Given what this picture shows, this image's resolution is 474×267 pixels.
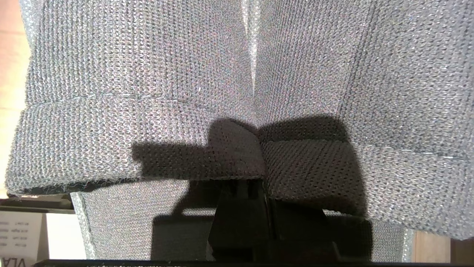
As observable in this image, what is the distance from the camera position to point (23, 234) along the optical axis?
1.087ft

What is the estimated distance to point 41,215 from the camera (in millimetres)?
333

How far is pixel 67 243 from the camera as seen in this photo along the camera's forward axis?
336 millimetres

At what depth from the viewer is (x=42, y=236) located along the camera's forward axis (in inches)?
13.13

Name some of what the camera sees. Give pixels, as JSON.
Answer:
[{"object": "slippers", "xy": [148, 74]}]

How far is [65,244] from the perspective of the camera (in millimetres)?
336

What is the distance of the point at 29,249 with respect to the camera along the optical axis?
33.2 centimetres

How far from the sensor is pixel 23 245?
331mm

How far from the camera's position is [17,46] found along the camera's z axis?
23.83 inches
